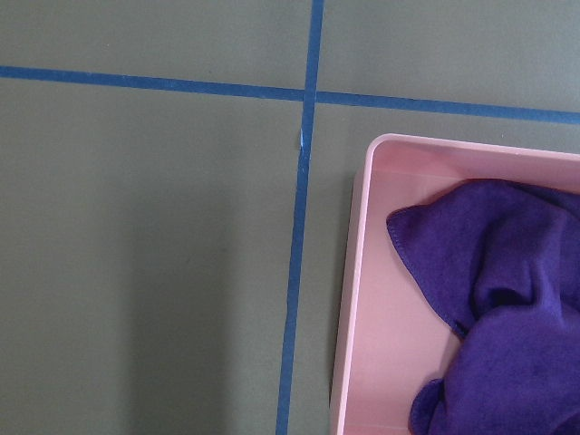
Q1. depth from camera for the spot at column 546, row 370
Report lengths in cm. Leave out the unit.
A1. 33.4

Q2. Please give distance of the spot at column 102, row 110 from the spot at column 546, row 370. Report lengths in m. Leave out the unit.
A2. 0.423

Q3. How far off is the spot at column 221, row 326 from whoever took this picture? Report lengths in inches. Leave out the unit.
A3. 14.2

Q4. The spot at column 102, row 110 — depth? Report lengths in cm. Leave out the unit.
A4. 35.6

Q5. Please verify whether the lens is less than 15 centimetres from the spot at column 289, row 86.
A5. nope

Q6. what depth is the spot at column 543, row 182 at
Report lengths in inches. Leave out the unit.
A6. 13.0

